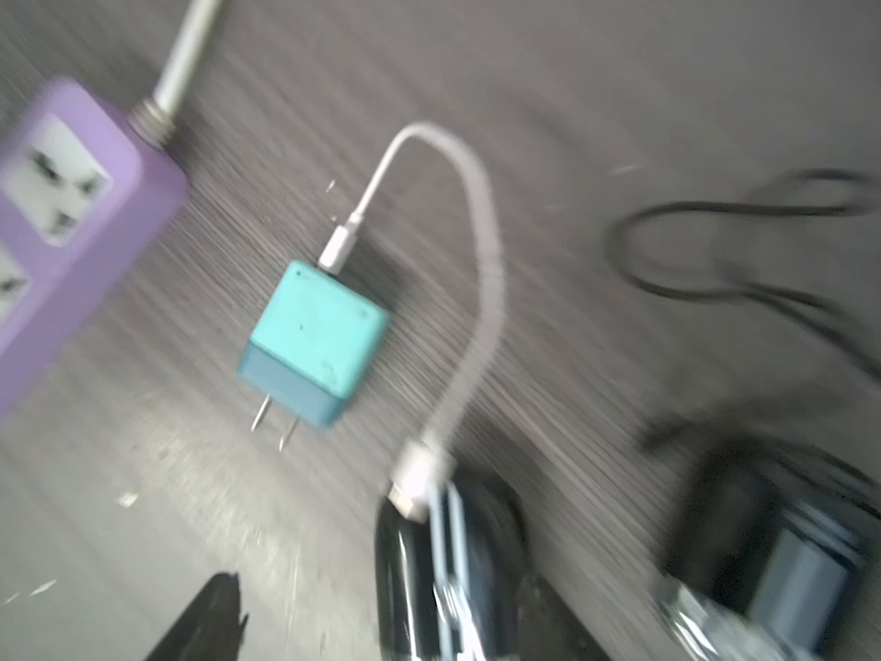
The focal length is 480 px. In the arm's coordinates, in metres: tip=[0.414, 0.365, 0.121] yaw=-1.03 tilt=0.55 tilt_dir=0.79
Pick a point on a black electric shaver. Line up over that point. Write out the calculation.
Black electric shaver: pixel (445, 582)
Going straight down, the gripper lands at: (427, 504)
Error right in the picture ≈ 0.006 m
Error up in the picture ≈ -0.022 m
Picture right, in the arm's axes = (cos(yaw), sin(yaw)) = (cos(-1.03), sin(-1.03)) = (0.515, -0.857)
Picture up, in the arm's axes = (-sin(yaw), cos(yaw)) = (0.857, 0.515)
Move = error right × picture right + error up × picture up = 0.006 × (0.515, -0.857) + (-0.022) × (0.857, 0.515) = (-0.016, -0.016) m
Goal = tip + move = (0.414, 0.365) + (-0.016, -0.016) = (0.398, 0.349) m
Distance to move = √((-0.016)² + (-0.016)²) = 0.023 m
Already lined up (within 0.02 m)? 0.023 ≥ 0.02, so no
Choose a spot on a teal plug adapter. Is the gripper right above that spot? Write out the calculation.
Teal plug adapter: pixel (315, 351)
Going straight down, the gripper lands at: (427, 504)
Error right in the picture ≈ -0.038 m
Error up in the picture ≈ 0.046 m
Picture right, in the arm's axes = (cos(yaw), sin(yaw)) = (cos(-1.03), sin(-1.03)) = (0.515, -0.857)
Picture up, in the arm's axes = (-sin(yaw), cos(yaw)) = (0.857, 0.515)
Move = error right × picture right + error up × picture up = -0.038 × (0.515, -0.857) + 0.046 × (0.857, 0.515) = (0.020, 0.056) m
Goal = tip + move = (0.414, 0.365) + (0.020, 0.056) = (0.434, 0.421) m
Distance to move = √(0.020² + 0.056²) = 0.059 m
Lined up (within 0.02 m)? 0.059 ≥ 0.02, so no
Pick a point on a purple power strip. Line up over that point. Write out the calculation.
Purple power strip: pixel (16, 272)
Going straight down, the gripper lands at: (427, 504)
Error right in the picture ≈ -0.157 m
Error up in the picture ≈ 0.073 m
Picture right, in the arm's axes = (cos(yaw), sin(yaw)) = (cos(-1.03), sin(-1.03)) = (0.515, -0.857)
Picture up, in the arm's axes = (-sin(yaw), cos(yaw)) = (0.857, 0.515)
Move = error right × picture right + error up × picture up = -0.157 × (0.515, -0.857) + 0.073 × (0.857, 0.515) = (-0.018, 0.172) m
Goal = tip + move = (0.414, 0.365) + (-0.018, 0.172) = (0.396, 0.537) m
Distance to move = √((-0.018)² + 0.172²) = 0.173 m
Already lined up (within 0.02 m)? 0.173 ≥ 0.02, so no
